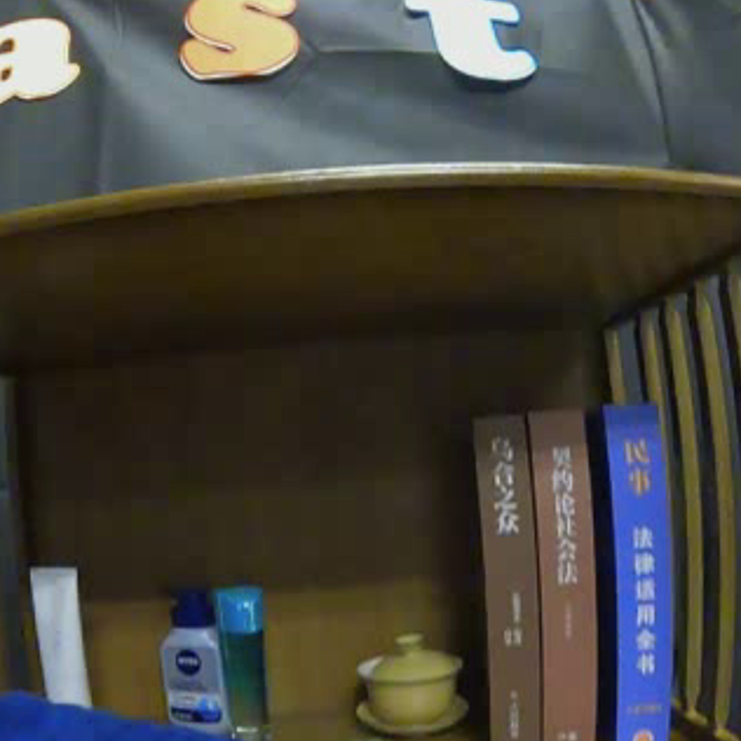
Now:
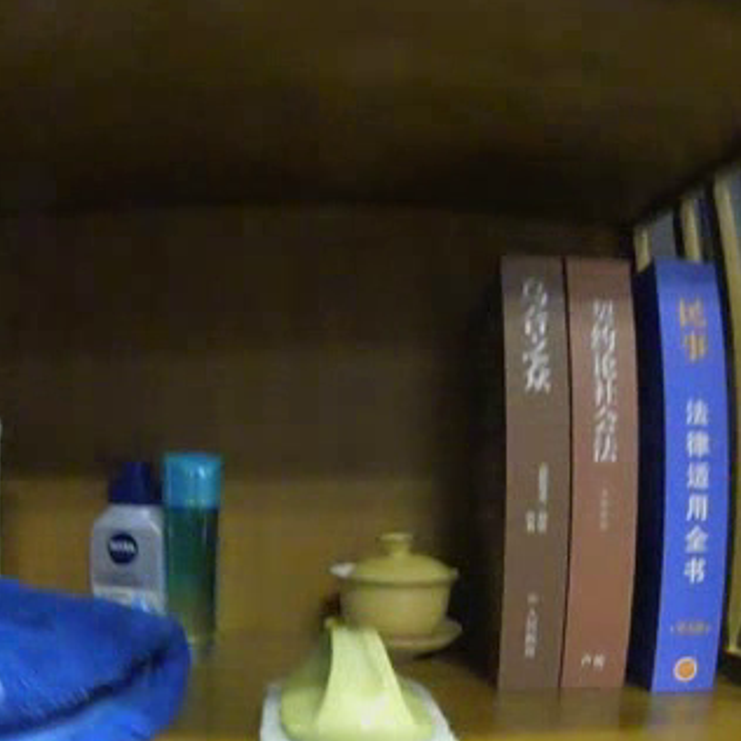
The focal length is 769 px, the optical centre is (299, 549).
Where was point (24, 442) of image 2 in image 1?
[95, 574]
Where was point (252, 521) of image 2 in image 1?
[289, 625]
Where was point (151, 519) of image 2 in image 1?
[209, 639]
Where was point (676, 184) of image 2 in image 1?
[635, 301]
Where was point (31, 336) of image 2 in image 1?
[87, 476]
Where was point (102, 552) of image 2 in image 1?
[171, 665]
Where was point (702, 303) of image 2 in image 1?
[646, 438]
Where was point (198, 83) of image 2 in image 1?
[198, 289]
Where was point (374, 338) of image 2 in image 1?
[379, 461]
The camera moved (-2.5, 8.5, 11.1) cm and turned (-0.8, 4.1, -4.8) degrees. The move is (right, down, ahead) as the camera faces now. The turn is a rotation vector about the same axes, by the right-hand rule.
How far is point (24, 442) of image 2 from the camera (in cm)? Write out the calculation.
Same point in image 1: (95, 574)
Lens distortion: too large to triangulate
Depth ≈ 54.4 cm
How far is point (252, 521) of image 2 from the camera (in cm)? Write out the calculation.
Same point in image 1: (289, 625)
Lens distortion: too large to triangulate
Depth ≈ 55.3 cm
